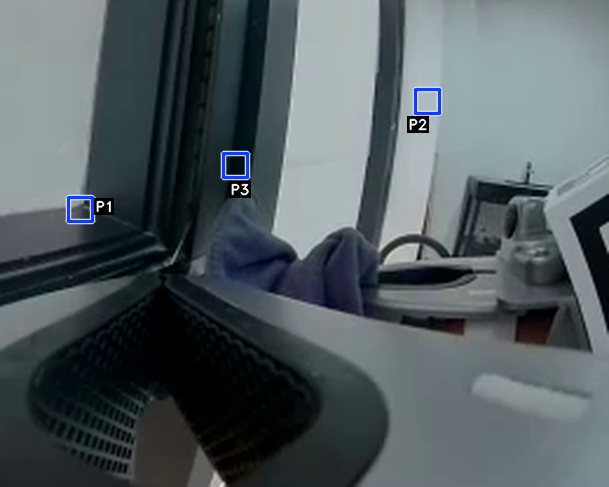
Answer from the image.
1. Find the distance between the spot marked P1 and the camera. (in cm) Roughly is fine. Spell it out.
twenty centimetres
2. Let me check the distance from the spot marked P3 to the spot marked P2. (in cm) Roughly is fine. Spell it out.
two hundred sixty-seven centimetres
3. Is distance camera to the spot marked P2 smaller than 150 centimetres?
no
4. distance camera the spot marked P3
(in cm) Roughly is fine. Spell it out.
twenty-one centimetres
